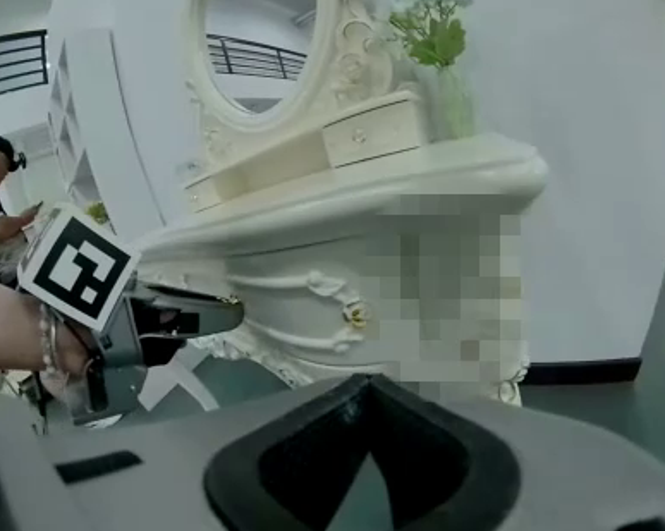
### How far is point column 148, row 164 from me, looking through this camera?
1101 mm

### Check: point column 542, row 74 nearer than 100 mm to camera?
No

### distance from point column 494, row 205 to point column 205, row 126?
890 mm

